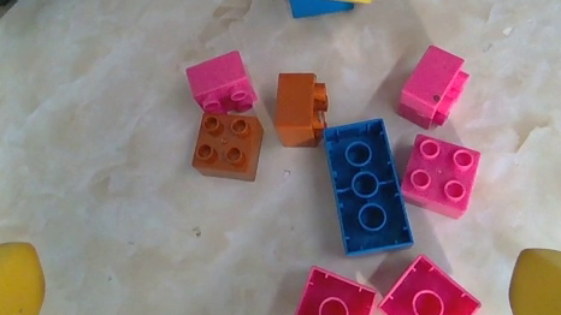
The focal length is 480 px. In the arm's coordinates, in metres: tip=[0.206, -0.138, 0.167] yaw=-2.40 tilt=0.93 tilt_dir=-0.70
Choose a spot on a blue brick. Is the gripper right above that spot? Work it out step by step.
Blue brick: pixel (373, 221)
Going straight down, the gripper lands at: (324, 306)
Gap right in the image ≈ 0.026 m
Gap up in the image ≈ 0.039 m
Image right, in the arm's axes = (cos(yaw), sin(yaw)) = (cos(-2.40), sin(-2.40)) = (-0.737, -0.675)
Image up, in the arm's axes = (-sin(yaw), cos(yaw)) = (0.675, -0.737)
Move = gap right * image right + gap up * image up = 0.026 * (-0.737, -0.675) + 0.039 * (0.675, -0.737) = (0.007, -0.046) m
Goal = tip + move = (0.206, -0.138) + (0.007, -0.046) = (0.213, -0.184) m
Distance to move = sqrt(0.007^2 + (-0.046)^2) = 0.047 m
Lined up (within 0.02 m)? 0.047 >= 0.02, so no
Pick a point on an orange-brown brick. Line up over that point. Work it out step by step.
Orange-brown brick: pixel (229, 140)
Going straight down, the gripper lands at: (324, 306)
Gap right in the image ≈ -0.048 m
Gap up in the image ≈ 0.084 m
Image right, in the arm's axes = (cos(yaw), sin(yaw)) = (cos(-2.40), sin(-2.40)) = (-0.737, -0.675)
Image up, in the arm's axes = (-sin(yaw), cos(yaw)) = (0.675, -0.737)
Move = gap right * image right + gap up * image up = -0.048 * (-0.737, -0.675) + 0.084 * (0.675, -0.737) = (0.092, -0.030) m
Goal = tip + move = (0.206, -0.138) + (0.092, -0.030) = (0.298, -0.168) m
Distance to move = sqrt(0.092^2 + (-0.030)^2) = 0.097 m
Already lined up (within 0.02 m)? 0.097 >= 0.02, so no
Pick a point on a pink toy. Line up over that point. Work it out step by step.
Pink toy: pixel (427, 304)
Going straight down, the gripper lands at: (324, 306)
Gap right in the image ≈ 0.046 m
Gap up in the image ≈ 0.001 m
Image right, in the arm's axes = (cos(yaw), sin(yaw)) = (cos(-2.40), sin(-2.40)) = (-0.737, -0.675)
Image up, in the arm's axes = (-sin(yaw), cos(yaw)) = (0.675, -0.737)
Move = gap right * image right + gap up * image up = 0.046 * (-0.737, -0.675) + 0.001 * (0.675, -0.737) = (-0.033, -0.032) m
Goal = tip + move = (0.206, -0.138) + (-0.033, -0.032) = (0.173, -0.170) m
Distance to move = sqrt((-0.033)^2 + (-0.032)^2) = 0.046 m
Already lined up (within 0.02 m)? 0.046 >= 0.02, so no
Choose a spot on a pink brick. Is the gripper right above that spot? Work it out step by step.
Pink brick: pixel (441, 172)
Going straight down, the gripper lands at: (324, 306)
Gap right in the image ≈ 0.060 m
Gap up in the image ≈ 0.061 m
Image right, in the arm's axes = (cos(yaw), sin(yaw)) = (cos(-2.40), sin(-2.40)) = (-0.737, -0.675)
Image up, in the arm's axes = (-sin(yaw), cos(yaw)) = (0.675, -0.737)
Move = gap right * image right + gap up * image up = 0.060 * (-0.737, -0.675) + 0.061 * (0.675, -0.737) = (-0.003, -0.085) m
Goal = tip + move = (0.206, -0.138) + (-0.003, -0.085) = (0.203, -0.223) m
Distance to move = sqrt((-0.003)^2 + (-0.085)^2) = 0.085 m
Lined up (within 0.02 m)? 0.085 >= 0.02, so no
